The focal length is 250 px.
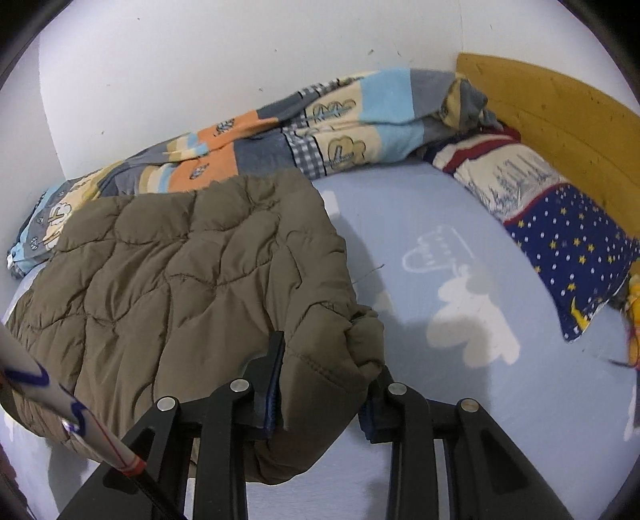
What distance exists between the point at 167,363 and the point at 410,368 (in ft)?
0.678

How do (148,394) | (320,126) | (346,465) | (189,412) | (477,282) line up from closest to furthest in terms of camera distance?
(189,412) → (148,394) → (346,465) → (477,282) → (320,126)

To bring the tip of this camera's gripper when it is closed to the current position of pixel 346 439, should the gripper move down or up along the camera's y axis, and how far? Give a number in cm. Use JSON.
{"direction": "down", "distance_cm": 10.2}

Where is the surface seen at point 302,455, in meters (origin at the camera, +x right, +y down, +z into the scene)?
(-0.005, 0.066, 0.073)

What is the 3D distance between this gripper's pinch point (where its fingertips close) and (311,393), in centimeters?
6.1

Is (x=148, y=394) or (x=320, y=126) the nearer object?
(x=148, y=394)

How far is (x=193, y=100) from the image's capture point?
0.674 m

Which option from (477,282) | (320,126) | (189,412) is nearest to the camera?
(189,412)

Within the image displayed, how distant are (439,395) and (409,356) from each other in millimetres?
51

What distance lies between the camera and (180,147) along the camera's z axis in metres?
0.508

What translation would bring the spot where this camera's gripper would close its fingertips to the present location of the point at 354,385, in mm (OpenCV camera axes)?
(11, -2, -58)

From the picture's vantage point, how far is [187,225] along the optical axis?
204 millimetres

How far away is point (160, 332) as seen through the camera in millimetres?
138

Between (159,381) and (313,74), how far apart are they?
1006 millimetres

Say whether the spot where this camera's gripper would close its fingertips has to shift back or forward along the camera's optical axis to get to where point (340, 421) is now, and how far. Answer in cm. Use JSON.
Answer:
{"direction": "back", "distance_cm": 5.6}

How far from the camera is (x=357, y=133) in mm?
452

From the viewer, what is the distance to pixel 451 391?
190 millimetres

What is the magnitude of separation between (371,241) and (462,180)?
33.1 centimetres

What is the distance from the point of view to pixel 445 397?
0.613 feet

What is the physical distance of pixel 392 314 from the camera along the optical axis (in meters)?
0.260

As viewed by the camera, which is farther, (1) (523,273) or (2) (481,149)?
(2) (481,149)

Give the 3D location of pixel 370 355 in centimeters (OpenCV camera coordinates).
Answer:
(1.8, 2.7, 7.8)

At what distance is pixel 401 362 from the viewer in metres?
0.221

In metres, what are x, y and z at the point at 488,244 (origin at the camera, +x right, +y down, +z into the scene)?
(0.281, -0.052, 0.328)

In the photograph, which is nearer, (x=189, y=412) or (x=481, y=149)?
(x=189, y=412)

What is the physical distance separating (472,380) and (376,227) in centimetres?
26.0

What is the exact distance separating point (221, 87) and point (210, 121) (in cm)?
15.0
